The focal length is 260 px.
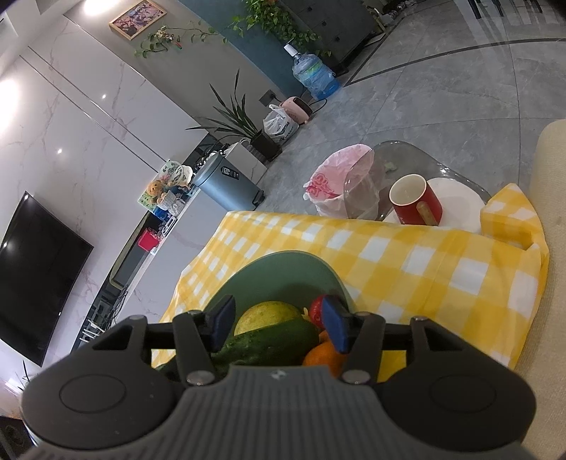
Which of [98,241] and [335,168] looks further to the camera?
[98,241]

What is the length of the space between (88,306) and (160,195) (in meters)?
1.02

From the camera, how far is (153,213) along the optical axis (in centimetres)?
174.7

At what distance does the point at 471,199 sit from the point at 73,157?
6.984 ft

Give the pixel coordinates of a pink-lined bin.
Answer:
(337, 184)

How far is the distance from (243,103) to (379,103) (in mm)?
1089

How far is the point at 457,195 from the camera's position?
444 mm

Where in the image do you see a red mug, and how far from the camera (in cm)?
(415,200), 41.5 cm

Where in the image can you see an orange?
(322, 357)

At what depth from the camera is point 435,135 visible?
0.86m

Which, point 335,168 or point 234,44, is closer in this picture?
point 335,168

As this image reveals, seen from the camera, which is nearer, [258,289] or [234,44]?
[258,289]

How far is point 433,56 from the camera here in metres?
1.20

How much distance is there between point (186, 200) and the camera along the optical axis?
1.77 meters

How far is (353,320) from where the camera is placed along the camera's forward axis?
0.317 ft

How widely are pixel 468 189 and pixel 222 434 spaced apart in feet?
1.88

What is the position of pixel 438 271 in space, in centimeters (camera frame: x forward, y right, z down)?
(19.1, 13.2, 2.8)

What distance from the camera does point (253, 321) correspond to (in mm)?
231

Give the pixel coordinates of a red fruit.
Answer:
(315, 311)

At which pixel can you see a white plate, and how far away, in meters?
[456,205], 0.432 meters

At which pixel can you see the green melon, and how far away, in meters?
(266, 315), 0.230 meters

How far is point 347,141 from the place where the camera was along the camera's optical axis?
1341 millimetres

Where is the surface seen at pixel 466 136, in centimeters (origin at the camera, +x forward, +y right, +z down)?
(73.3, 67.6, -37.0)
